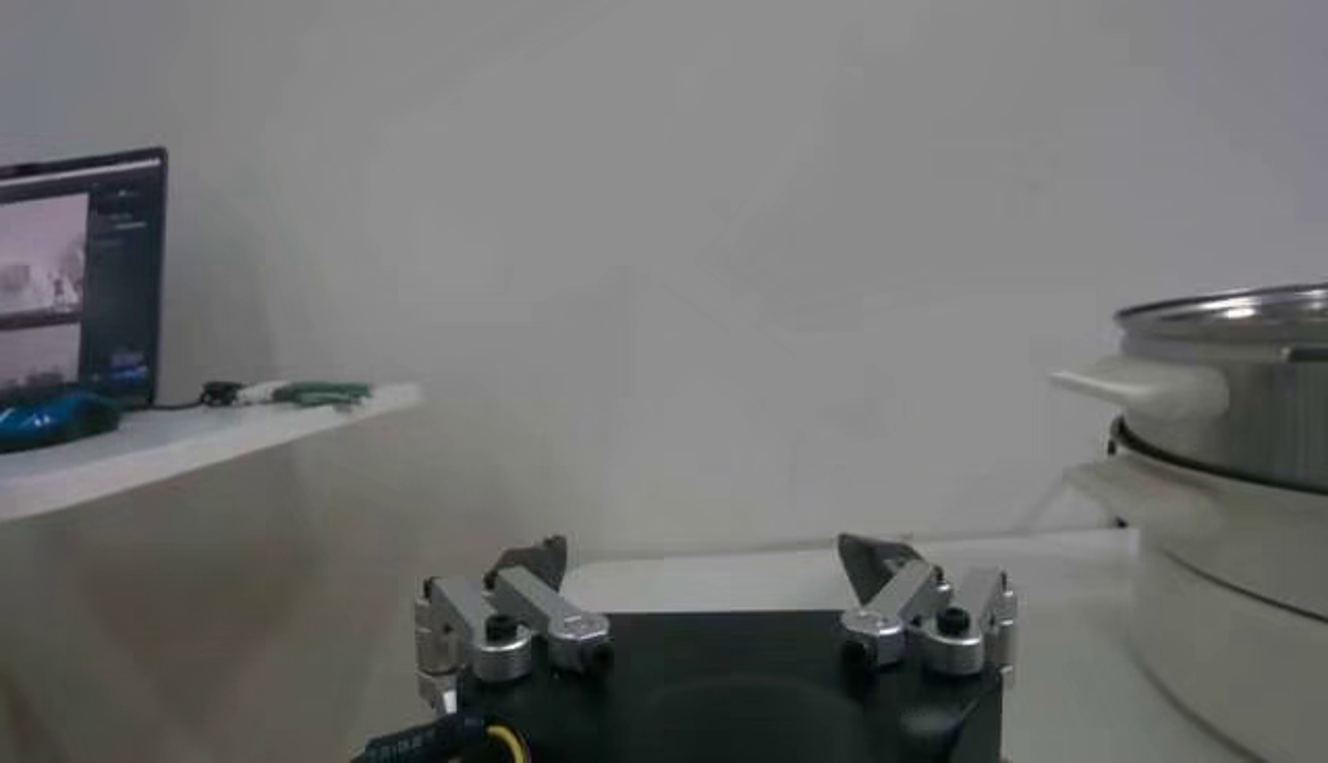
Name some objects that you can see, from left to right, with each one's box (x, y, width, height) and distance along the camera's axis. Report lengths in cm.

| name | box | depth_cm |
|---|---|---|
| white shelf | [0, 386, 421, 136] | 36.0 |
| blue computer mouse | [0, 392, 120, 60] | 41.9 |
| black laptop | [0, 149, 168, 259] | 63.6 |
| white steamer pot | [1054, 284, 274, 212] | 30.7 |
| white steamer pot | [1067, 450, 261, 168] | 30.9 |
| glass pot lid | [1116, 282, 212, 62] | 44.2 |
| white steamer pot | [1129, 543, 199, 220] | 31.8 |

